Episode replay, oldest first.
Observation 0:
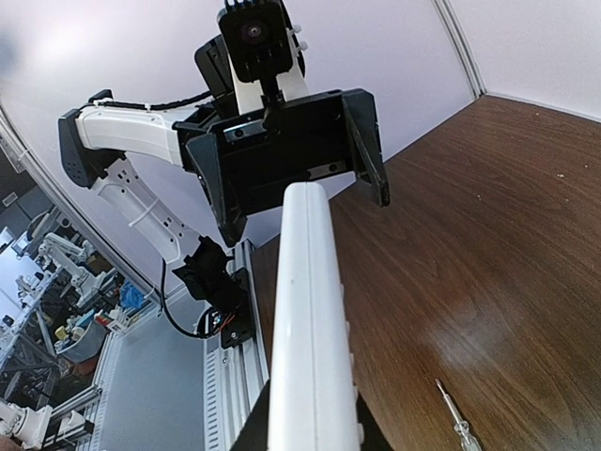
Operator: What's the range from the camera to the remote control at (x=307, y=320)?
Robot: 0.065 m
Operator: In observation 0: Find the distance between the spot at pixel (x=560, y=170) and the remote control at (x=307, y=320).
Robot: 0.510 m
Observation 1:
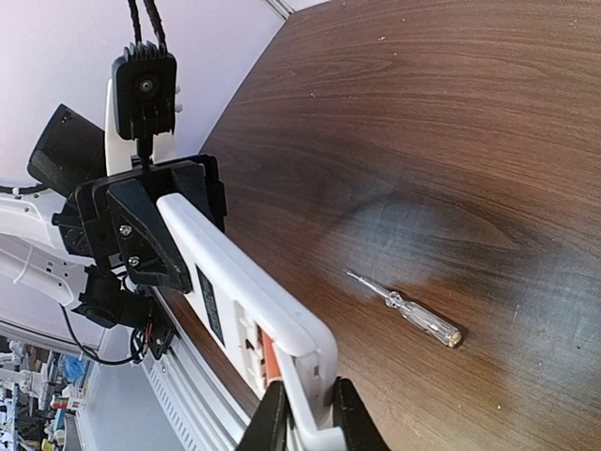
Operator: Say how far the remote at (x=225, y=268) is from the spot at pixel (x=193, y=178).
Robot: 0.097 m
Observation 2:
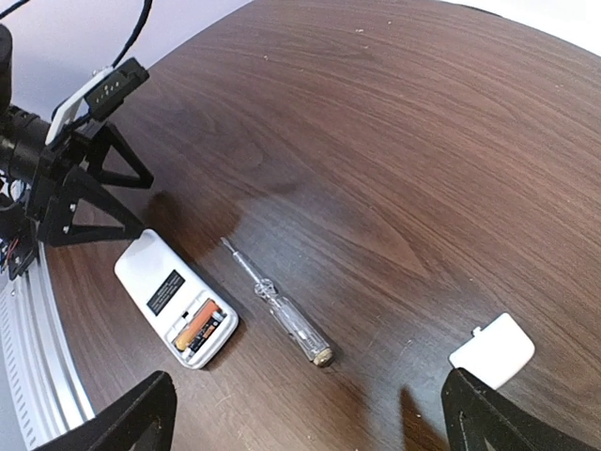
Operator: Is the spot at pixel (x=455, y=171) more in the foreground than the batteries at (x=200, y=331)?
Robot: no
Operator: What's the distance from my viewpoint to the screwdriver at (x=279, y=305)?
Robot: 0.205 m
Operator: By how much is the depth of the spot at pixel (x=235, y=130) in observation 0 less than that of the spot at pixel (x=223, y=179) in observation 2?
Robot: 0.091 m
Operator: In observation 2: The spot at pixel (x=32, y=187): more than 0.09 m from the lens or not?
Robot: yes
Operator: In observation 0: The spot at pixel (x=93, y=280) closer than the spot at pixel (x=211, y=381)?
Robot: no
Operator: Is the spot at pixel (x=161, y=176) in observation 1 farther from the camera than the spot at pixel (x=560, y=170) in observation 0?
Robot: no
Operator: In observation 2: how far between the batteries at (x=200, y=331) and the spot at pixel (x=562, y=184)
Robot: 0.306 m
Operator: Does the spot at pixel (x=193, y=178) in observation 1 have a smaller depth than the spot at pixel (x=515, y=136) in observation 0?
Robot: yes
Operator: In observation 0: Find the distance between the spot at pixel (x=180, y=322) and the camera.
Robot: 0.662 m
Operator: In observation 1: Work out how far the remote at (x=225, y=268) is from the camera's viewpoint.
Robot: 0.105 m
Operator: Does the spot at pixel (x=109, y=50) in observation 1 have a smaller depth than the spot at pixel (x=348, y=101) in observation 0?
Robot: no
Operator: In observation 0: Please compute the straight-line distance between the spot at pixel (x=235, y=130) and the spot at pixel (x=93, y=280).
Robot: 1.361 m
